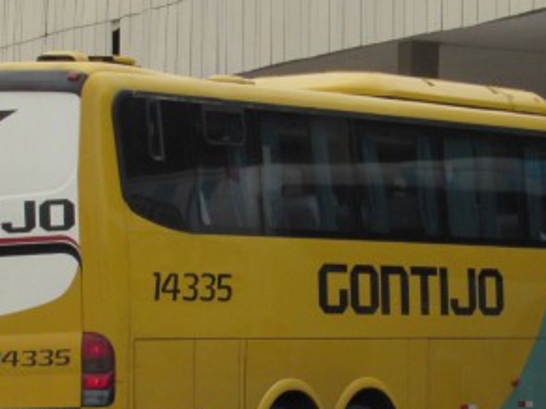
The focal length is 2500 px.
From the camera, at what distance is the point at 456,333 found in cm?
1939

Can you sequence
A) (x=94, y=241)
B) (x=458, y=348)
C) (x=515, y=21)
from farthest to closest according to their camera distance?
(x=515, y=21), (x=458, y=348), (x=94, y=241)

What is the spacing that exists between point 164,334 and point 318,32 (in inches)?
690

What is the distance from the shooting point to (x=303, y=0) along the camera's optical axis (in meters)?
33.9

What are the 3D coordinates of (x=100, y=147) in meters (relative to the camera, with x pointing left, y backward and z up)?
(1.11, -16.12, 0.37)

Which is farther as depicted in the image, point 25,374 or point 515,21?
point 515,21

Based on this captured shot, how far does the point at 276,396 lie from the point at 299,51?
55.9 feet

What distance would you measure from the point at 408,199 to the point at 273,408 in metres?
2.17

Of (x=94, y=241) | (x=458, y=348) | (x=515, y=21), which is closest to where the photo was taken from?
(x=94, y=241)

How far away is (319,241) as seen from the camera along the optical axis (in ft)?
58.9

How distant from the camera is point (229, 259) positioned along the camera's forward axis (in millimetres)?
17054

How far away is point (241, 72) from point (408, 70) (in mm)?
3055

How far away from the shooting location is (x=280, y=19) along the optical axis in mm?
34385

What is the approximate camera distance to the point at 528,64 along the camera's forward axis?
36.5 meters

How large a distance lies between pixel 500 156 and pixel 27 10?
22.1 meters

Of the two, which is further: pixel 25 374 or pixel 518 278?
pixel 518 278

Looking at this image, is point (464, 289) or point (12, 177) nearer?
point (12, 177)

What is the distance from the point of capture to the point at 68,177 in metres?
16.1

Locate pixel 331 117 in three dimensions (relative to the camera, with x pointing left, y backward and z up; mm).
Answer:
(-424, -18242, 636)

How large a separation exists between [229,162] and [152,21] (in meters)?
20.3

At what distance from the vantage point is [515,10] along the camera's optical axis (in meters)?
30.1

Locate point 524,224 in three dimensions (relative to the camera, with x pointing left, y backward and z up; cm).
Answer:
(-202, -2007, -16)

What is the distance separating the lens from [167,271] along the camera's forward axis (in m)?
16.5
